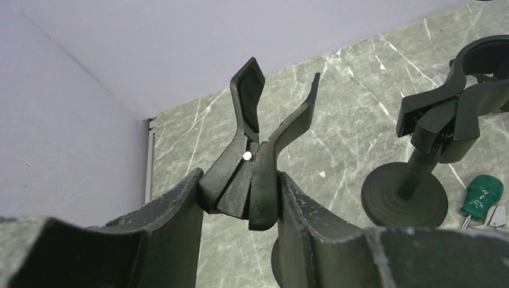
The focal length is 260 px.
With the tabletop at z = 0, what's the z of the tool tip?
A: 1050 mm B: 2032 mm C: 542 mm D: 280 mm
D
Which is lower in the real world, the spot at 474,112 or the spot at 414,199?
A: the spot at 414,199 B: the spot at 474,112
A
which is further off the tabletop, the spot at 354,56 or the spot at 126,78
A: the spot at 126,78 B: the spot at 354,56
A
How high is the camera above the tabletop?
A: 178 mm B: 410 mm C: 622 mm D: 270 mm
B
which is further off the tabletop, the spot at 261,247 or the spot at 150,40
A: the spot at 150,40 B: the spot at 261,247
A
